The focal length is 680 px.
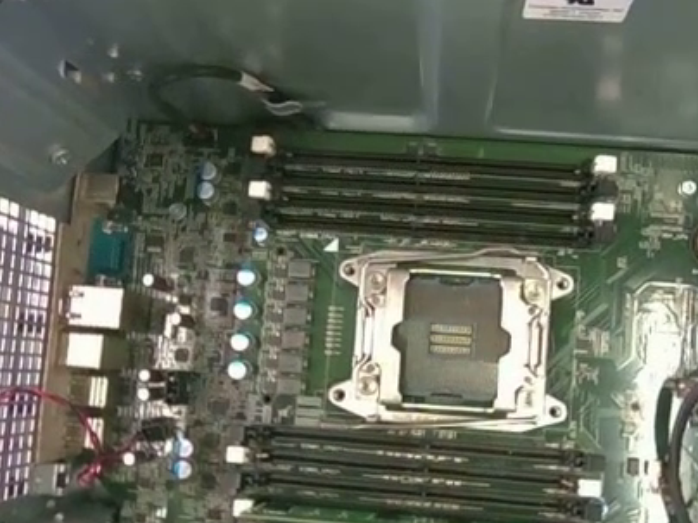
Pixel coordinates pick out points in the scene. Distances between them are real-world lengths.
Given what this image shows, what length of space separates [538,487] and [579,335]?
6.8 cm

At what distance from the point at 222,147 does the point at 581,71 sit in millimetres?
165

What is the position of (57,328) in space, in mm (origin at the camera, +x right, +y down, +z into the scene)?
(-120, 28, 289)

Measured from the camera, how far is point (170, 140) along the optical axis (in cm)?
33.2

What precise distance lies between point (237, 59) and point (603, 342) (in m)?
0.189

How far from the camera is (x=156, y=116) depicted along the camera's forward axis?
0.327m

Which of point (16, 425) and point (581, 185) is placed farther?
point (581, 185)

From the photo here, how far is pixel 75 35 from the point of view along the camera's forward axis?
0.790 feet

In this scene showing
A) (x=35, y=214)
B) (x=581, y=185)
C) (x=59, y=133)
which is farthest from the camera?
(x=581, y=185)

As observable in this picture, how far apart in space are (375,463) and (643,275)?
144 mm

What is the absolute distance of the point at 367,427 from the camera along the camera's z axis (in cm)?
29.4

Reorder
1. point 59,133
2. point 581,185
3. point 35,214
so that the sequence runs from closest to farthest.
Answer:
point 59,133, point 35,214, point 581,185

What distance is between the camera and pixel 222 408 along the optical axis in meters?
0.305

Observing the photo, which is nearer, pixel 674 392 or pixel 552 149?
pixel 674 392

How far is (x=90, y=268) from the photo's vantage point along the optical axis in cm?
31.0

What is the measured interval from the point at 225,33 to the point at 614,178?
0.542 ft

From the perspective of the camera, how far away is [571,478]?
276 mm

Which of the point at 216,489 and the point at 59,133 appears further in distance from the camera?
the point at 216,489

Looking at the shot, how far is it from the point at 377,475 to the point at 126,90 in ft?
0.620

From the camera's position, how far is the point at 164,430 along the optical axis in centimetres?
30.2

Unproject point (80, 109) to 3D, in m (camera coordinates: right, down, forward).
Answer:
(-0.095, -0.054, 0.255)

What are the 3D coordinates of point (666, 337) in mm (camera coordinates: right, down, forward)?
(138, 33, 285)

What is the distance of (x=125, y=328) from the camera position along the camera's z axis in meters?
0.296
